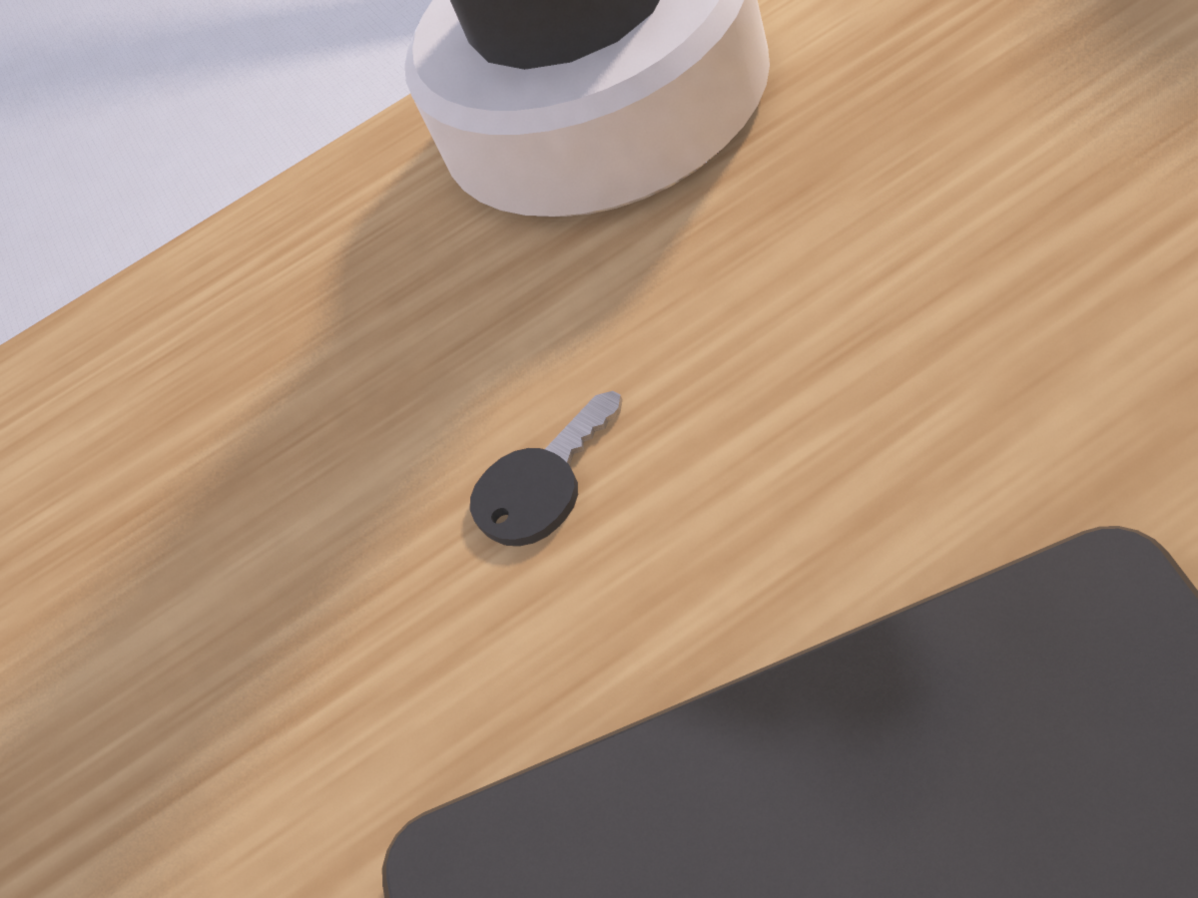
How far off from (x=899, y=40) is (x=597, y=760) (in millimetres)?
211

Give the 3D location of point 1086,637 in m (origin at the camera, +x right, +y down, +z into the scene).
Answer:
(0.081, 0.031, 0.206)

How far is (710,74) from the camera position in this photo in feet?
0.984

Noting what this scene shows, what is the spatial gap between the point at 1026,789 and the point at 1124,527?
53 millimetres

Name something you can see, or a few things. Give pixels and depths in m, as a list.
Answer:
- key (538, 480): 0.269 m

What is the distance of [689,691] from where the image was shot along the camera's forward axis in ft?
0.758

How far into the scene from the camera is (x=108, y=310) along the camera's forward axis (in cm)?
35.9

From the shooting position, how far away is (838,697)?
8.38 inches

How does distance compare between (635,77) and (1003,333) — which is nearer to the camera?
(1003,333)

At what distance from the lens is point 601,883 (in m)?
0.206

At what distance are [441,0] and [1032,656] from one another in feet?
0.773

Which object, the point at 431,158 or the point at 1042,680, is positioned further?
the point at 431,158

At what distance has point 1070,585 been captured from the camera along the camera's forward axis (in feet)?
0.698

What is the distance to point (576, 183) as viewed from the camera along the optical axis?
0.308m

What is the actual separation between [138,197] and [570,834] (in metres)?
2.024

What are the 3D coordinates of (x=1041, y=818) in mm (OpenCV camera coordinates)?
(68, 57, 191)

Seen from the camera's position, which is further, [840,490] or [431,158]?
[431,158]

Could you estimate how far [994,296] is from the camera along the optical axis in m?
0.266
